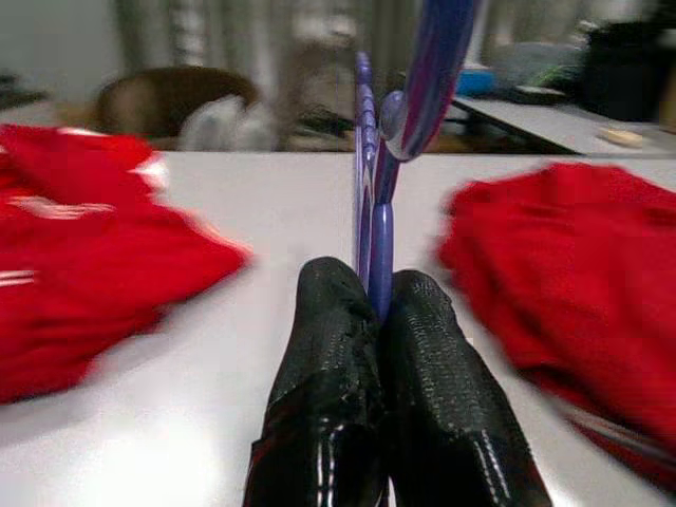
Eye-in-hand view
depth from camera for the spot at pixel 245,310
About 33.0 centimeters.
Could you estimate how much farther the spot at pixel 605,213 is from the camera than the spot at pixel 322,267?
About 26.7 centimeters.
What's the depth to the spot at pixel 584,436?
About 23.3 centimeters.
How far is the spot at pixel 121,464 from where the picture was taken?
About 21.3 centimeters.
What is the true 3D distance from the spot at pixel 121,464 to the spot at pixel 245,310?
About 13.7 centimeters.
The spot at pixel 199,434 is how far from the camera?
About 22.9 centimeters.
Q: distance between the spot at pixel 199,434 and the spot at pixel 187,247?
About 17.1 centimeters.
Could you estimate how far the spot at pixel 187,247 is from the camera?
About 35.8 centimeters.
